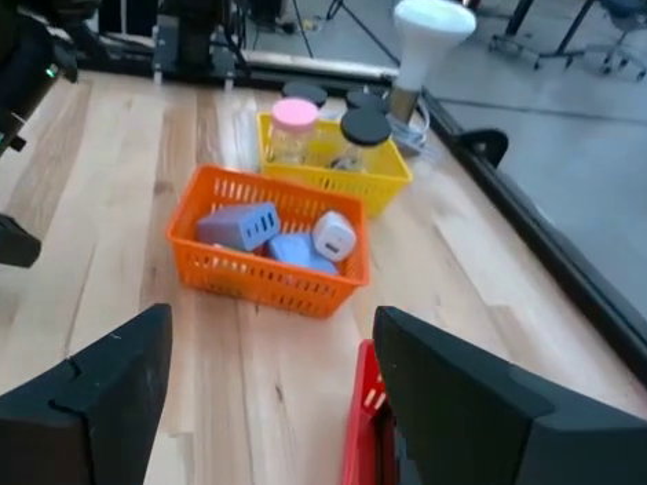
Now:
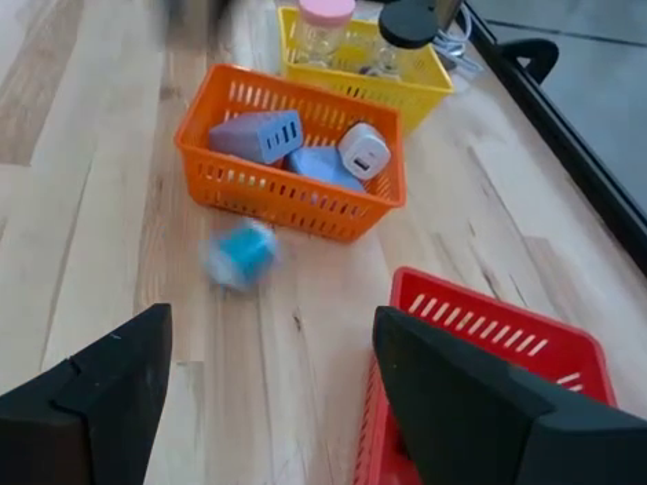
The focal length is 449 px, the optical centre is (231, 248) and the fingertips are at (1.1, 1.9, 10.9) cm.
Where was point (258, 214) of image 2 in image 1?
[242, 295]
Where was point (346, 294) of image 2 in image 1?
[323, 365]
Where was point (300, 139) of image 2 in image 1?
[278, 227]
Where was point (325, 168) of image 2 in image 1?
[300, 252]
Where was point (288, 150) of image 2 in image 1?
[266, 238]
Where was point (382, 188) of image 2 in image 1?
[350, 268]
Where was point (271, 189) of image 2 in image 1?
[252, 273]
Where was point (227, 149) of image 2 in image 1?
[213, 239]
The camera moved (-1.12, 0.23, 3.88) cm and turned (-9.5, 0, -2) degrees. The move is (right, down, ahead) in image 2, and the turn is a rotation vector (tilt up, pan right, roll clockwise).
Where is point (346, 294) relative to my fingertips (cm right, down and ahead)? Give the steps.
Same point in image 1: (323, 365)
Lens distortion: small
Without the rotation = (323, 365) rotated by (9.5, 0, 2) degrees = (318, 291)
Parallax in x = 318 - 346 = -28 px
Pixels from centre = 318 - 231 = 87 px
Depth = (focal length · move right - pixels from centre · move ahead) / parallax = (449 · (-1.12) - 87 · 3.88) / (-28) = (-502.88 - 337.56) / (-28) = -840.44 / (-28) = 30.0 cm
Right of the camera = (x - centre x) · depth / focal length = (346 - 231) · 30.0 / 449 = 7.7 cm
Down from the camera = (y - centre y) · depth / focal length = (294 - 248) · 30.0 / 449 = 3.1 cm
From the fingertips = (right, down, depth) - fingertips = (7.7, 3.1, 30.0) - (1.1, 1.9, 10.9) = (6.6, 1.2, 19.1) cm
Would closing now pinch that exact spot? no
